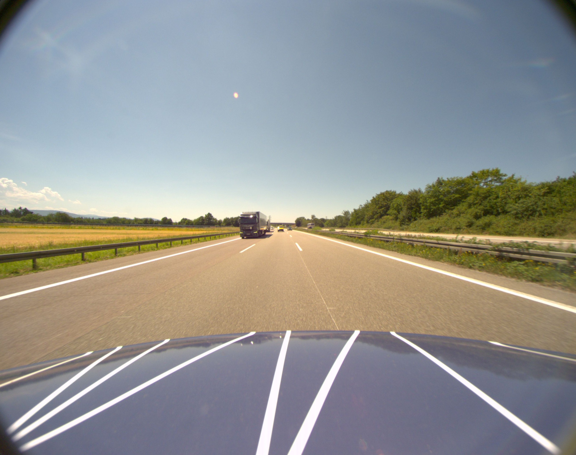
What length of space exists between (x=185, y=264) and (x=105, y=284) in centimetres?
319

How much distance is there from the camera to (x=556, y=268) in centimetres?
538

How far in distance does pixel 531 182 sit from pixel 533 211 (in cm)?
495

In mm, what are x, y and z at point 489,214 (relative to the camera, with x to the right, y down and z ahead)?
(30966, -2428, 31260)

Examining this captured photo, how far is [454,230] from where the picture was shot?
33.7 metres

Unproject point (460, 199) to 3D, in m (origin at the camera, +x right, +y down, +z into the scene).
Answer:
(34.64, -6.12, 40.97)

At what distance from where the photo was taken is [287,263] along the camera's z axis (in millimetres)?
9126

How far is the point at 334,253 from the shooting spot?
11.9 meters

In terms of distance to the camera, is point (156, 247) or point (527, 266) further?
point (156, 247)

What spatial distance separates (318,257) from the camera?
34.9 ft

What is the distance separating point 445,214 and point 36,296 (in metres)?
52.2

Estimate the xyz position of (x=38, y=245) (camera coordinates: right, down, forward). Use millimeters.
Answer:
(-21124, 1328, 17027)

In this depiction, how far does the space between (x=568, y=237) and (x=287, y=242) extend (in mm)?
28058

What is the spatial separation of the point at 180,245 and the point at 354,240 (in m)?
16.8

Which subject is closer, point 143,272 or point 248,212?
point 143,272

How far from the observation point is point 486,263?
6949 millimetres

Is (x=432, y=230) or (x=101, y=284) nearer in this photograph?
(x=101, y=284)

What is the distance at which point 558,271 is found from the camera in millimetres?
5428

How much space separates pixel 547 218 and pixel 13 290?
42.0 m

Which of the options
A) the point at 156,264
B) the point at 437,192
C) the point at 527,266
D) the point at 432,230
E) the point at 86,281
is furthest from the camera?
the point at 437,192

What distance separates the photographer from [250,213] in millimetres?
28670

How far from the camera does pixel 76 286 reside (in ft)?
20.2

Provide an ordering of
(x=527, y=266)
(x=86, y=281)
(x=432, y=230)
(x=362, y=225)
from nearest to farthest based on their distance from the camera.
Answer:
(x=527, y=266) < (x=86, y=281) < (x=432, y=230) < (x=362, y=225)
